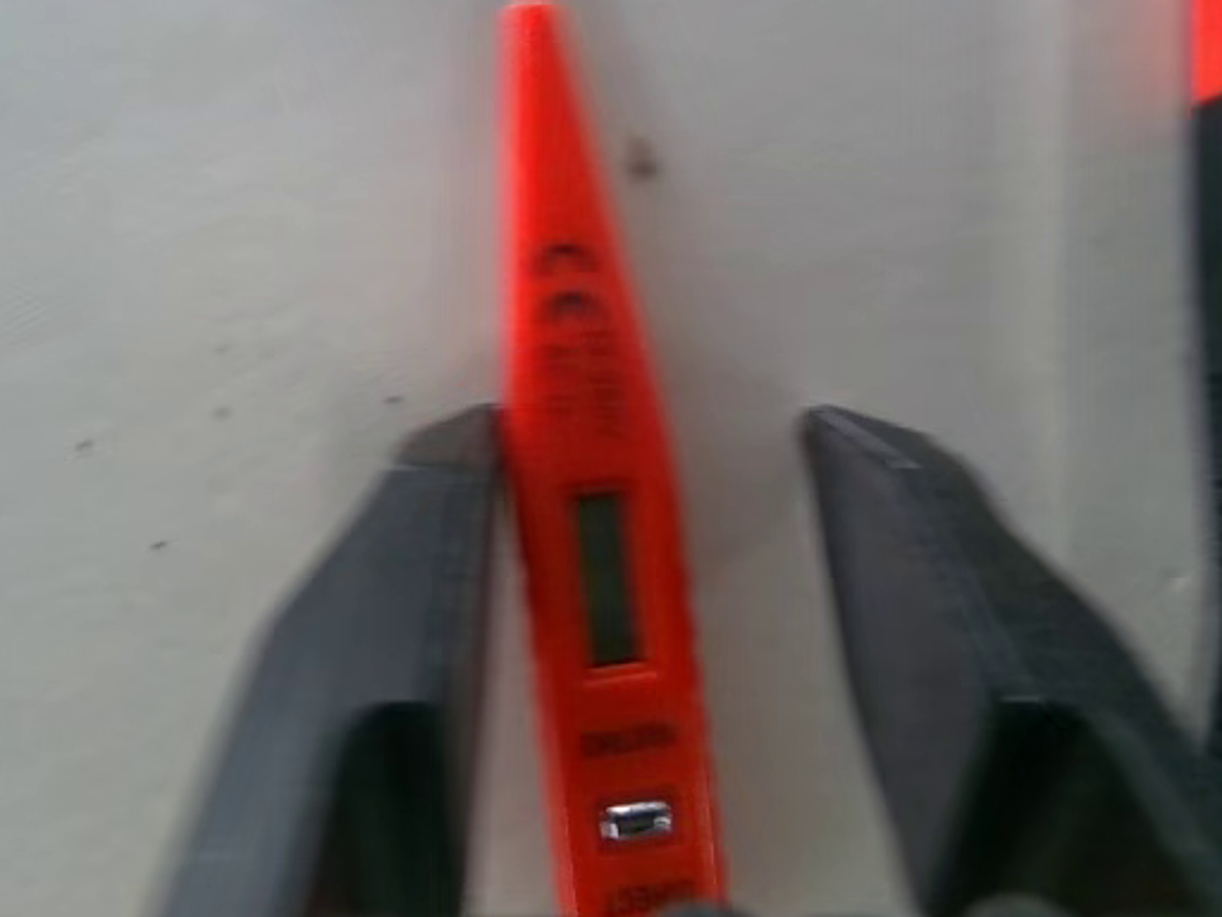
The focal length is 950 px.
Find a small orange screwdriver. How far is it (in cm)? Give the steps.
Pixel: (585, 533)
Opposite edges: (506, 400), (653, 382)
Size in pixels = √((653 - 506)² + (400 - 382)²) = 148 px
True size ≈ 1.5 cm
Distance = focal length · true size / size in pixels = 950 · 1.5 / 148 = 9.6 cm
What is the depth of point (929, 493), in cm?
8.3
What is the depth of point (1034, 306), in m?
0.108
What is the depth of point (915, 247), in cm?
10.7
